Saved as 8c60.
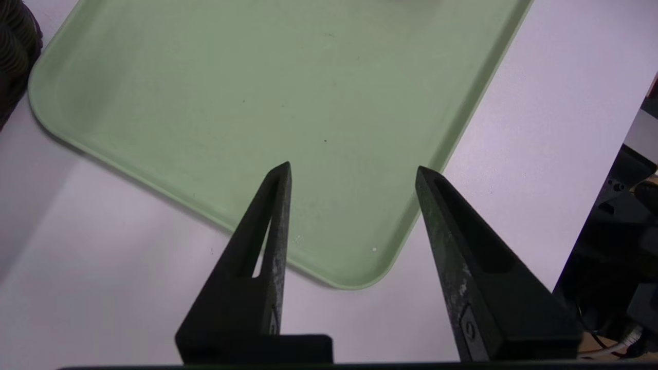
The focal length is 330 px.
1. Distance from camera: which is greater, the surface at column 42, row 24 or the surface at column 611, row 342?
The surface at column 611, row 342.
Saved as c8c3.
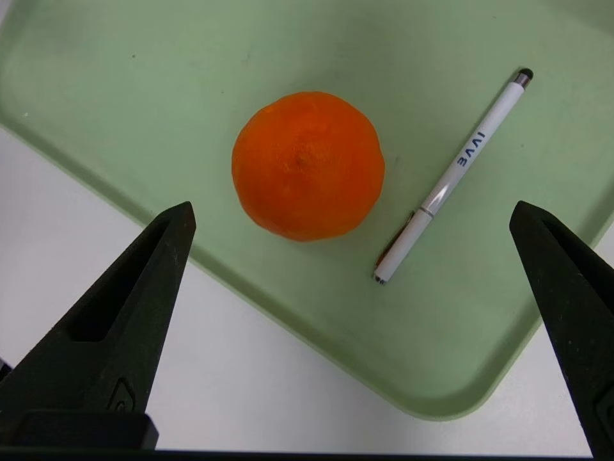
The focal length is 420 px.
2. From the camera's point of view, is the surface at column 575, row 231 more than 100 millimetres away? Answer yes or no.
Yes.
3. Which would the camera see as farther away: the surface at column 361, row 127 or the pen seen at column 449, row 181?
The pen seen at column 449, row 181.
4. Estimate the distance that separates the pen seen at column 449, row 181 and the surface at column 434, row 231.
29 millimetres.
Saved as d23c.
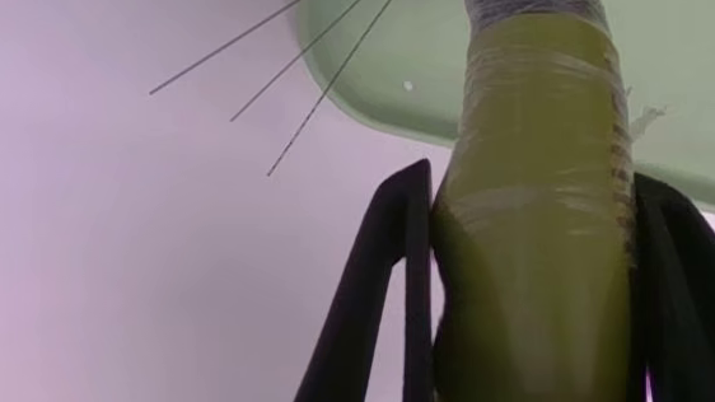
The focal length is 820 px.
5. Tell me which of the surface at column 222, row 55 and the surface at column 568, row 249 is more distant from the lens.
The surface at column 222, row 55.
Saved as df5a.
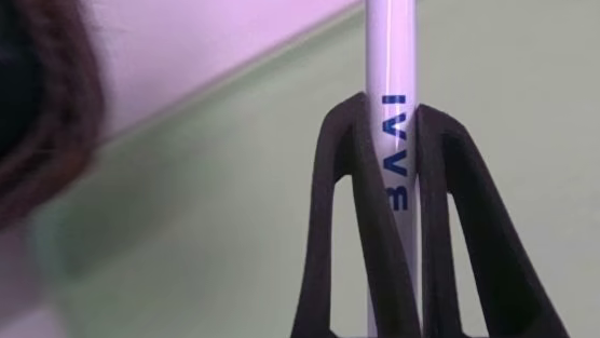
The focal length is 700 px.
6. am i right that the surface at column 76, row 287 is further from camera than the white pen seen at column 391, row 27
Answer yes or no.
Yes.
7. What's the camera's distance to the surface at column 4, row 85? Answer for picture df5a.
248 millimetres.
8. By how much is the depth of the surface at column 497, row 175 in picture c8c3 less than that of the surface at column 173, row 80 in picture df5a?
81 millimetres.
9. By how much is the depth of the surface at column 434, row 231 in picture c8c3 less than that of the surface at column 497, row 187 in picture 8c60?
37 millimetres.
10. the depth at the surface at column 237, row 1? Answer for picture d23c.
262 millimetres.
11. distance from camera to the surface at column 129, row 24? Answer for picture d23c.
268 millimetres.
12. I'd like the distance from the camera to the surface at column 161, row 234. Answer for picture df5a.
297 millimetres.
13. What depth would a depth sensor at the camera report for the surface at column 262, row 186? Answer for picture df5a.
293 millimetres.
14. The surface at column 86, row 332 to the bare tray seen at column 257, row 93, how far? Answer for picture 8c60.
201 millimetres.
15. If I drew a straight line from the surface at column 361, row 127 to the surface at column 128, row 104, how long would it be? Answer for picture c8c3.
175 millimetres.
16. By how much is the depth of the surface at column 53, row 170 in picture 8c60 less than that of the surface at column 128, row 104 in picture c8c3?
51 millimetres.
